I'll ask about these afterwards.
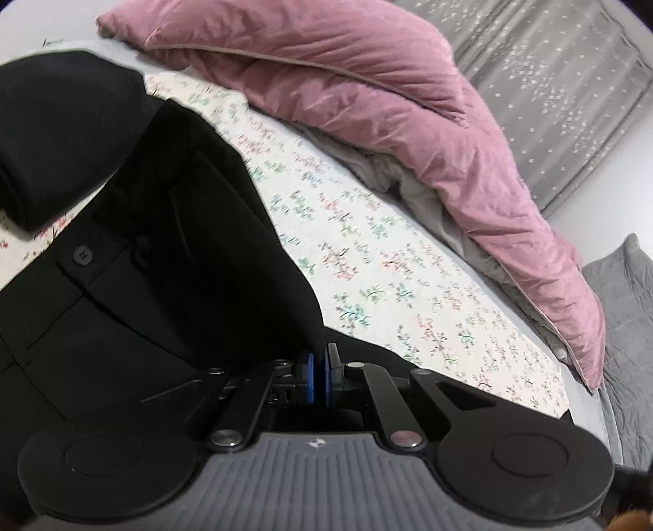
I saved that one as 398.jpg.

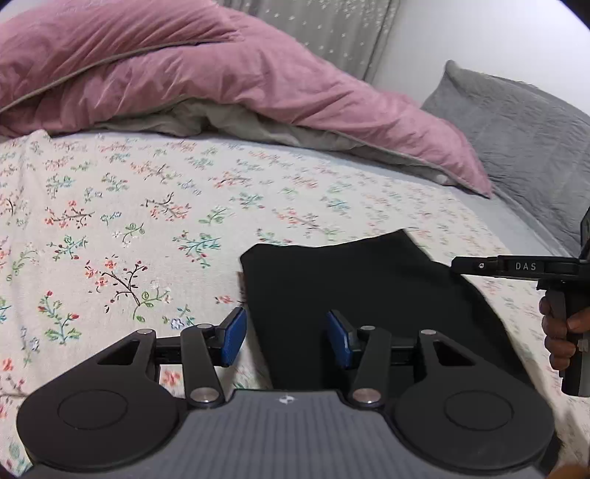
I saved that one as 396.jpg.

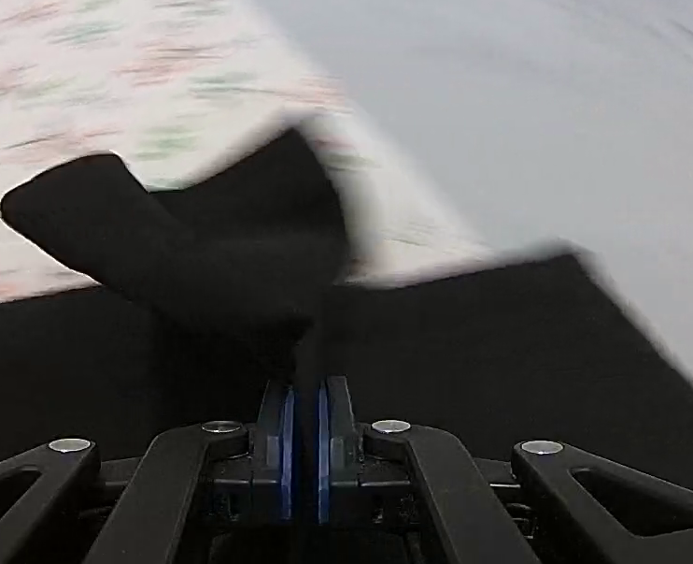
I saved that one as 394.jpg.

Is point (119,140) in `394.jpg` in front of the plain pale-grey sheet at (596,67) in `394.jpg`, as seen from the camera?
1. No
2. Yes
2
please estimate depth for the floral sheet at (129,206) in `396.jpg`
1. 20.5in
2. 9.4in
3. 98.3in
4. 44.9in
2
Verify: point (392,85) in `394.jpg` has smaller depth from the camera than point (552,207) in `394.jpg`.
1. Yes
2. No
2
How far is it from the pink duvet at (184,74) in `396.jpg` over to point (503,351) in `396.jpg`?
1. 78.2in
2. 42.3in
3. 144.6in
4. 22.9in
4
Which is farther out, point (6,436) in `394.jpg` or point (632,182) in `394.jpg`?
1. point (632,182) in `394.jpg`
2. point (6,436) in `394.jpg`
1
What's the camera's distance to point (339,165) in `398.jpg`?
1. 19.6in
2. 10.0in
1
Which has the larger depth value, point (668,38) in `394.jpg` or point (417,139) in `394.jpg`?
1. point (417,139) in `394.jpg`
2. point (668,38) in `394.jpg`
2
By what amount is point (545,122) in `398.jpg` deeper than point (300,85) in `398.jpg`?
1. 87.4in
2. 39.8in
2
